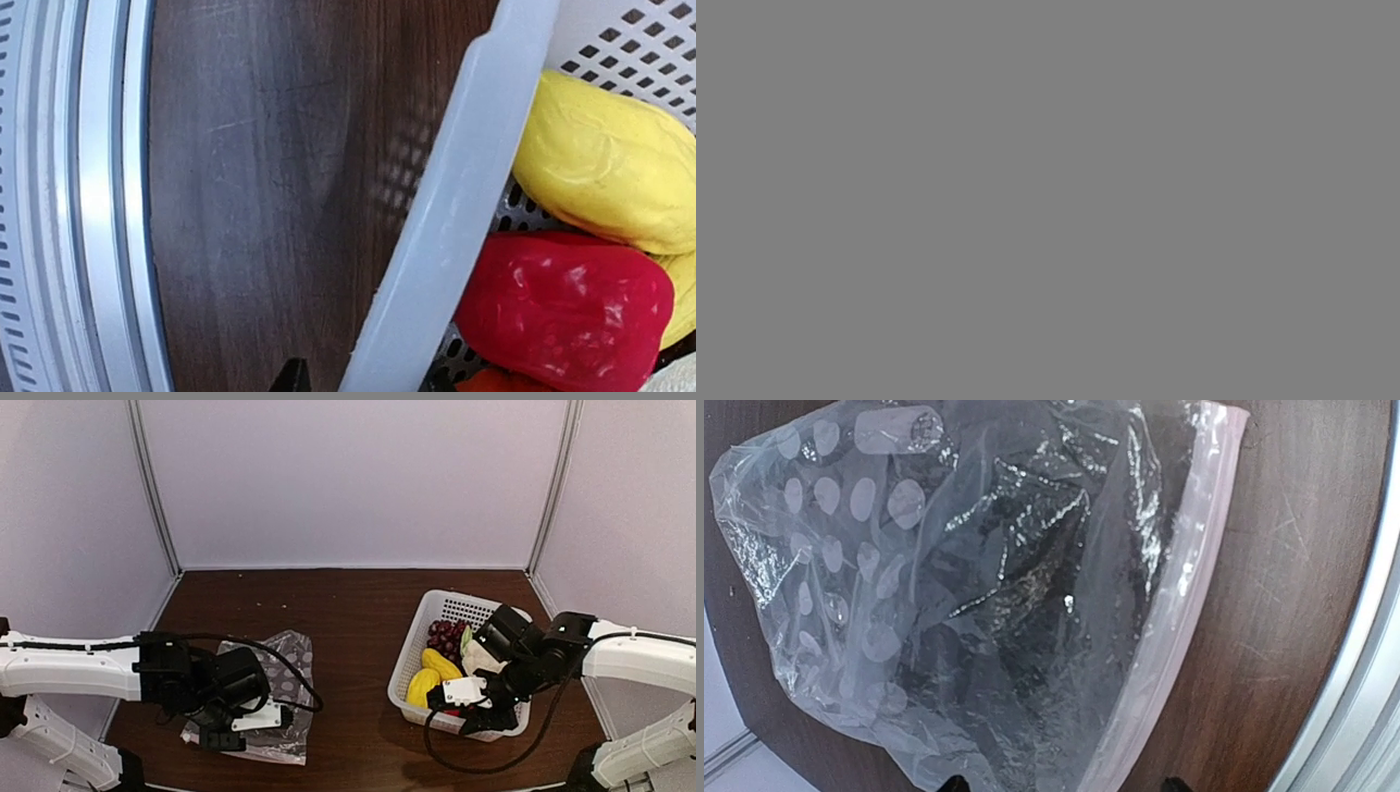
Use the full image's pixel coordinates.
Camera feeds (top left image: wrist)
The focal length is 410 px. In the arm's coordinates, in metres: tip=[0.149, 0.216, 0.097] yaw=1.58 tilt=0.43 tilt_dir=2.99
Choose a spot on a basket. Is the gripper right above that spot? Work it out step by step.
Basket: pixel (452, 216)
Where the gripper would land: (368, 382)
Offset right in the image ≈ 0.017 m
Offset up in the image ≈ 0.043 m
Image right, in the arm's axes = (cos(yaw), sin(yaw)) = (cos(1.58), sin(1.58)) = (-0.009, 1.000)
Image up, in the arm's axes = (-sin(yaw), cos(yaw)) = (-1.000, -0.009)
Move = offset right × image right + offset up × image up = 0.017 × (-0.009, 1.000) + 0.043 × (-1.000, -0.009) = (-0.043, 0.017) m
New position = tip + move = (0.149, 0.216) + (-0.043, 0.017) = (0.106, 0.233) m
Length of the move = √((-0.043)² + 0.017²) = 0.046 m
Lined up (within 0.02 m)? 0.046 ≥ 0.02, so no
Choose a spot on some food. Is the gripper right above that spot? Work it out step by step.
Food: pixel (560, 313)
Where the gripper would land: (368, 382)
Offset right in the image ≈ 0.069 m
Offset up in the image ≈ 0.002 m
Image right, in the arm's axes = (cos(yaw), sin(yaw)) = (cos(1.58), sin(1.58)) = (-0.009, 1.000)
Image up, in the arm's axes = (-sin(yaw), cos(yaw)) = (-1.000, -0.009)
Move = offset right × image right + offset up × image up = 0.069 × (-0.009, 1.000) + 0.002 × (-1.000, -0.009) = (-0.003, 0.069) m
New position = tip + move = (0.149, 0.216) + (-0.003, 0.069) = (0.146, 0.285) m
Length of the move = √((-0.003)² + 0.069²) = 0.069 m
Lined up (within 0.02 m)? 0.069 ≥ 0.02, so no
